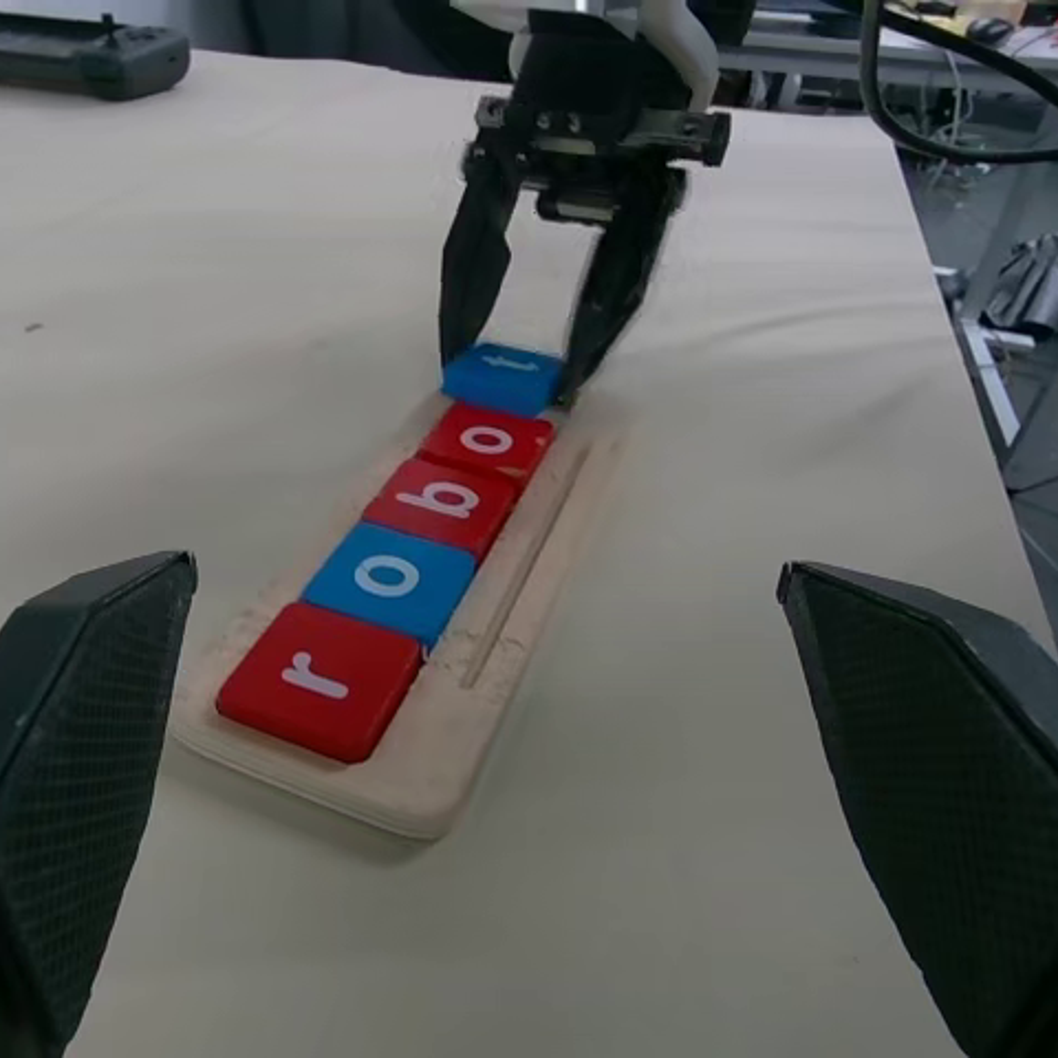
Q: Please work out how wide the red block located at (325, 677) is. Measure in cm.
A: 3.5
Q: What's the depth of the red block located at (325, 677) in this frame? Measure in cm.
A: 18.3
